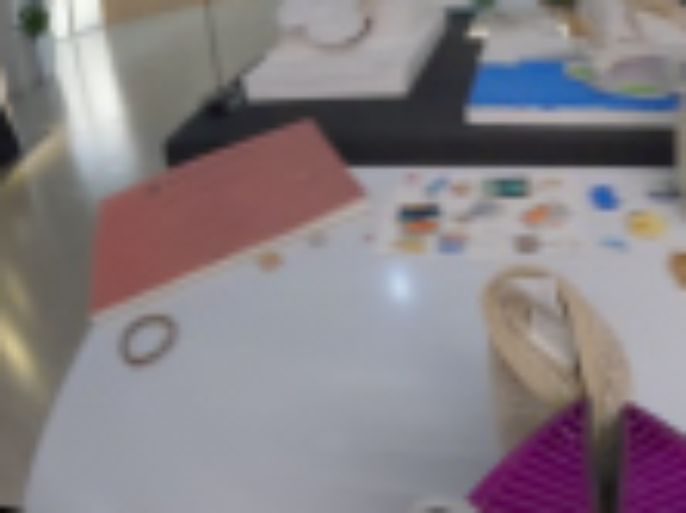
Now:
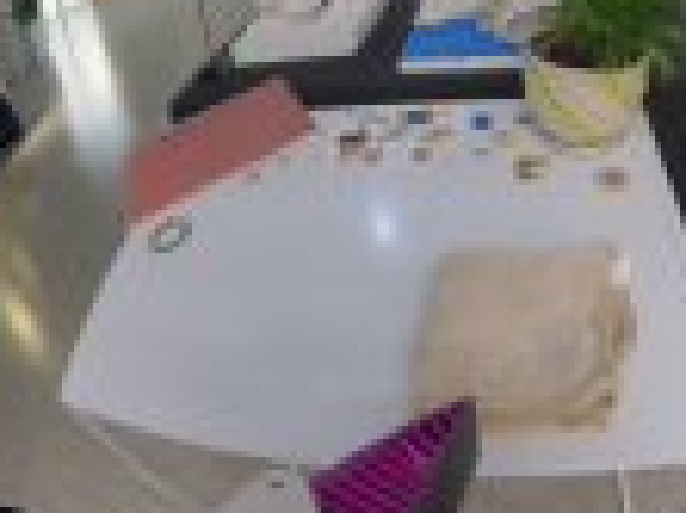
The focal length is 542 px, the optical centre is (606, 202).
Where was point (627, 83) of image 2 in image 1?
out of view
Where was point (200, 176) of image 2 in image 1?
[196, 250]
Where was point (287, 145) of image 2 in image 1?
[322, 216]
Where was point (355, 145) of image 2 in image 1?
[424, 224]
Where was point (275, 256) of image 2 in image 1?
[314, 401]
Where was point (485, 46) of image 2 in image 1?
[580, 96]
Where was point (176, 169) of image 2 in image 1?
[162, 236]
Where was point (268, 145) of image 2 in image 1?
[294, 213]
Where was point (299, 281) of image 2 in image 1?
[361, 451]
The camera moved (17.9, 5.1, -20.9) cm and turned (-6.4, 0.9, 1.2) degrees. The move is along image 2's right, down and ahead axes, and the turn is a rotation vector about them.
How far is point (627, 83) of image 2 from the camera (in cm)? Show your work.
In image 1: out of view, so can't triangulate
Estimated depth ≈ 69.3 cm
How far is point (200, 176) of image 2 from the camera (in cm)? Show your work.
In image 1: (196, 250)
Lens distortion: too large to triangulate
Estimated depth ≈ 66.3 cm
